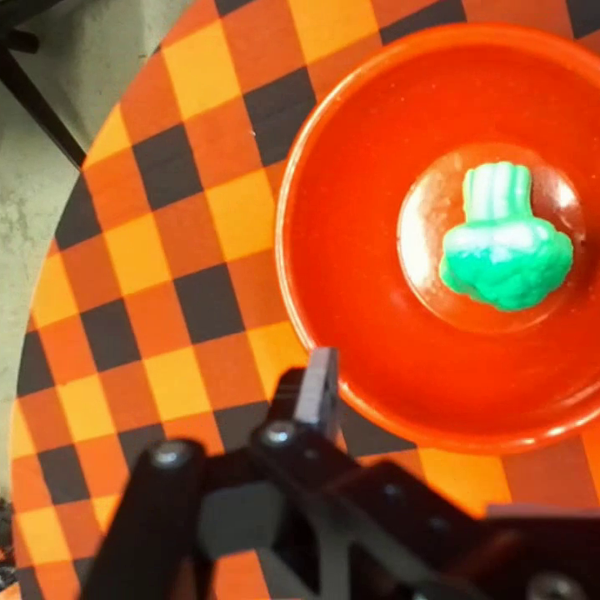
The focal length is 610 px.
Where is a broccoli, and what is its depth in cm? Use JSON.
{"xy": [504, 242], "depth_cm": 23.8}
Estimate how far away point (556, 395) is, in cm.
25.4
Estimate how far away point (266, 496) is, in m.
0.112
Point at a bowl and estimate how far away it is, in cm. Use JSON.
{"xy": [354, 134], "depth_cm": 25.2}
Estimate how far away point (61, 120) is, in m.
1.324
